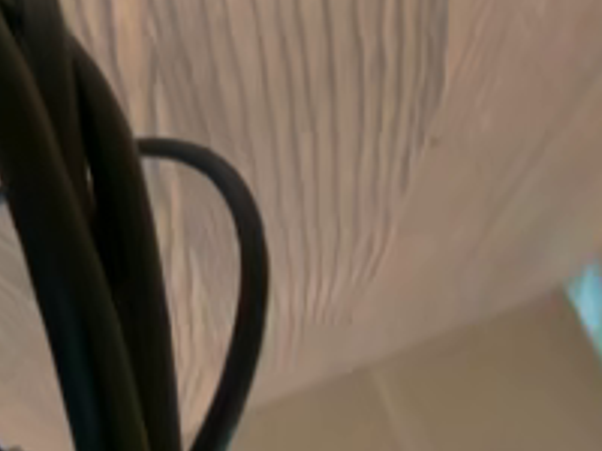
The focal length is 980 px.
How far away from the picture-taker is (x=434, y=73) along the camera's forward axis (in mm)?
408

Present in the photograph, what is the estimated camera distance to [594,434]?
99.3cm

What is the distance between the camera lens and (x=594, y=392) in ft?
3.30

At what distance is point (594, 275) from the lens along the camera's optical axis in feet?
3.23

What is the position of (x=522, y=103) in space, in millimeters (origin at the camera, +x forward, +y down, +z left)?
(483, -59, -103)

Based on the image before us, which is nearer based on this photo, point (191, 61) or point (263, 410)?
point (191, 61)

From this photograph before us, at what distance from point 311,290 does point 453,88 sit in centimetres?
24.5

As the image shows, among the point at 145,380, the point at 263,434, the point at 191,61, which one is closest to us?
the point at 145,380

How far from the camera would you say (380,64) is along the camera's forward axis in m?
0.38

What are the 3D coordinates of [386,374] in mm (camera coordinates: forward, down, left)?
(1006, 148, -81)

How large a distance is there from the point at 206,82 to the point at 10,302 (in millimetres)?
179

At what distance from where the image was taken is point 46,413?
665mm

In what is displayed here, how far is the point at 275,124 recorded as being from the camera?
1.279ft

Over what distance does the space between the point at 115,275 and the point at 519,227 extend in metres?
0.65

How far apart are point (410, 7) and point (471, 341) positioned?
71.1cm

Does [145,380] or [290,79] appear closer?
[145,380]

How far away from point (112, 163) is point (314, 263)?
50.3 centimetres

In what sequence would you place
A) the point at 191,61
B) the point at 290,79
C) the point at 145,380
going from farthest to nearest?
the point at 290,79 > the point at 191,61 > the point at 145,380

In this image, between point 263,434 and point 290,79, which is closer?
point 290,79

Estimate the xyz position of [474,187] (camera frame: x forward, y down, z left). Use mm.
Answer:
(581, -22, -97)

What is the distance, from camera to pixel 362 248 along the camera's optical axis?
0.60 meters

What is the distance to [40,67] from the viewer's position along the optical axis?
0.09 meters

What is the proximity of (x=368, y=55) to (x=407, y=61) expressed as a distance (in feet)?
0.09
